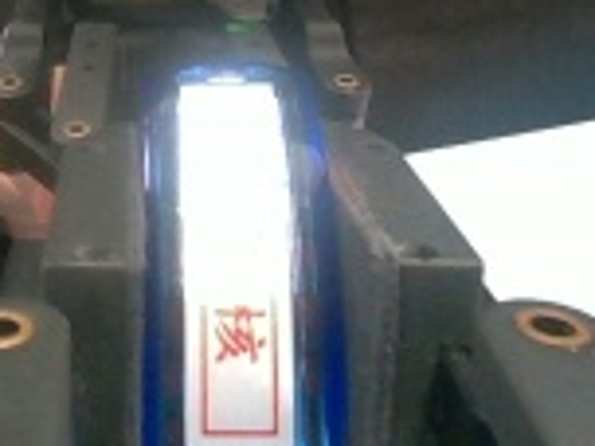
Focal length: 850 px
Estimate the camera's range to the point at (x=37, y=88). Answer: ~6.6 inches
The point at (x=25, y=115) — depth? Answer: ~6.5 inches
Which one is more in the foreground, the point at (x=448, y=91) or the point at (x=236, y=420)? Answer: the point at (x=236, y=420)
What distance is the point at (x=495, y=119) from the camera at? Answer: ~51.0 inches
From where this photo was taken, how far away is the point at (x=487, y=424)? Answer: ~2.8 inches
